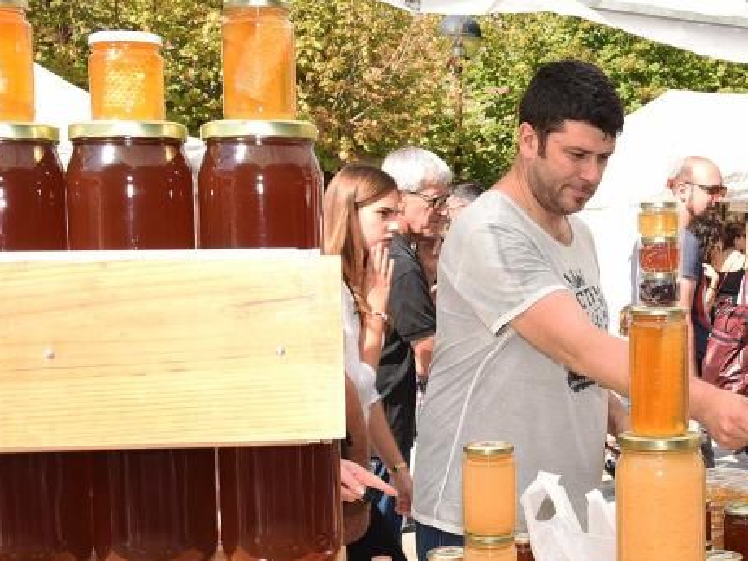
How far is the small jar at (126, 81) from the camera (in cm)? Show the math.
Endpoints: (126, 30), (126, 120)
Real span ≈ 10.2 cm
Span in pixels = 120 − 30 = 90 px
Focal length ≈ 1320 px
Distance from the camera = focal length × real span / span in pixels = 1320 × 10.2 / 90 = 149.6 cm
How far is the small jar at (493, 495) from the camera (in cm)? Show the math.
Endpoints: (490, 440), (489, 537)
Real span ≈ 15.0 cm
Span in pixels = √((490 − 489)² + (537 − 440)²) = 97 px
Distance from the camera = focal length × real span / span in pixels = 1320 × 15.0 / 97 = 204.1 cm
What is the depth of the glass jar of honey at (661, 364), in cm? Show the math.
Endpoints: (657, 307), (660, 438)
Real span ≈ 19.7 cm
Span in pixels = √((660 − 657)² + (438 − 307)²) = 131 px
Distance from the camera = focal length × real span / span in pixels = 1320 × 19.7 / 131 = 198.5 cm
